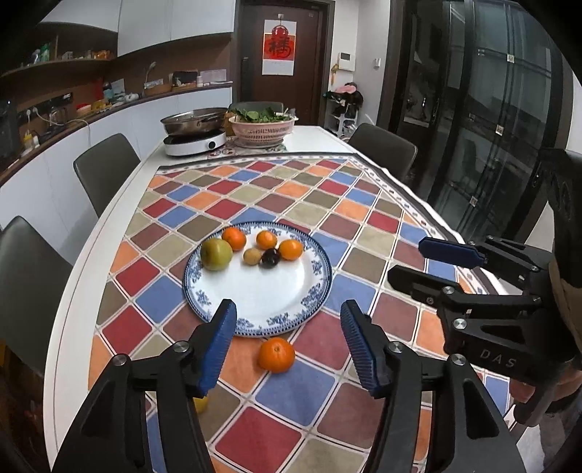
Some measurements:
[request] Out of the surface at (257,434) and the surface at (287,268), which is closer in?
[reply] The surface at (257,434) is the nearer one.
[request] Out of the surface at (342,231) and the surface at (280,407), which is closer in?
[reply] The surface at (280,407) is the nearer one.
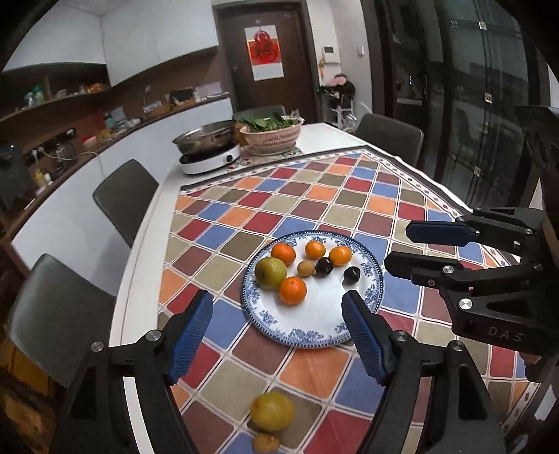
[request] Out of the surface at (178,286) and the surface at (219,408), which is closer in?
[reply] The surface at (219,408) is the nearer one.
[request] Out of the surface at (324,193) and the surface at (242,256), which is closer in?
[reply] The surface at (242,256) is the nearer one.
